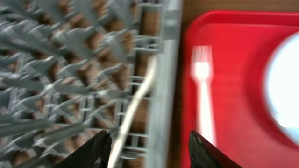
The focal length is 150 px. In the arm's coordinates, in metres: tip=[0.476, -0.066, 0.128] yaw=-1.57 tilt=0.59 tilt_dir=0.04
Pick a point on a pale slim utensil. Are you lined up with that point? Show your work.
Pale slim utensil: pixel (135, 102)
Where the gripper would land: (149, 128)
Error right in the image ≈ -0.022 m
Error up in the image ≈ 0.024 m
Image right, in the arm's axes = (cos(yaw), sin(yaw)) = (cos(-1.57), sin(-1.57)) = (0.001, -1.000)
Image up, in the arm's axes = (-sin(yaw), cos(yaw)) = (1.000, 0.001)
Move = error right * image right + error up * image up = -0.022 * (0.001, -1.000) + 0.024 * (1.000, 0.001) = (0.024, 0.022) m
New position = tip + move = (0.476, -0.066) + (0.024, 0.022) = (0.500, -0.044) m
Distance to move = sqrt(0.024^2 + 0.022^2) = 0.033 m
Lined up (within 0.02 m)? 0.033 >= 0.02, so no
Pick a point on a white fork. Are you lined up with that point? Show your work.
White fork: pixel (203, 93)
Where the gripper would land: (149, 128)
Error right in the image ≈ 0.076 m
Error up in the image ≈ 0.038 m
Image right, in the arm's axes = (cos(yaw), sin(yaw)) = (cos(-1.57), sin(-1.57)) = (0.001, -1.000)
Image up, in the arm's axes = (-sin(yaw), cos(yaw)) = (1.000, 0.001)
Move = error right * image right + error up * image up = 0.076 * (0.001, -1.000) + 0.038 * (1.000, 0.001) = (0.038, -0.076) m
New position = tip + move = (0.476, -0.066) + (0.038, -0.076) = (0.514, -0.142) m
Distance to move = sqrt(0.038^2 + (-0.076)^2) = 0.085 m
Lined up (within 0.02 m)? 0.085 >= 0.02, so no
